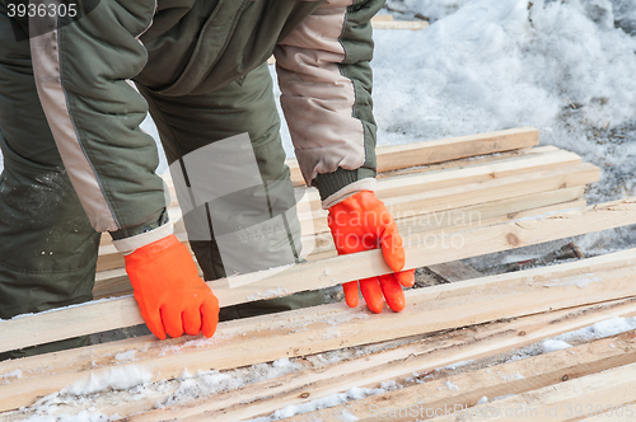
(1) Along the viewing direction, how far away is the orange work glove seen at (366, 235)? Tell me briefly.
Solution: Depth: 108.1 cm.
(2) Check which of the glove cuff seen at (349, 192) and the surface at (428, 210) is farther from the camera. Tell me briefly.
Solution: The surface at (428, 210), by depth.
(3) What's the distance from my viewpoint to the surface at (120, 353)? Tell me briefly.
Solution: Approximately 96.4 cm.
(4) For the log: distance between the surface at (186, 359) and the orange work glove seen at (366, 235)? Tell me briefly.
Solution: Roughly 34.5 cm.
(5) The surface at (331, 81) is how far from the camera? Tell me briefly.
Solution: 107.3 cm, roughly.
(6) How far does the surface at (186, 359) lie from the point of view of this shot? Tell me briefly.
Solution: About 95.6 cm.
(7) What is the direct line distance between the glove cuff seen at (349, 192) and the surface at (120, 353)? Tell me briefly.
Solution: About 43.3 cm apart.
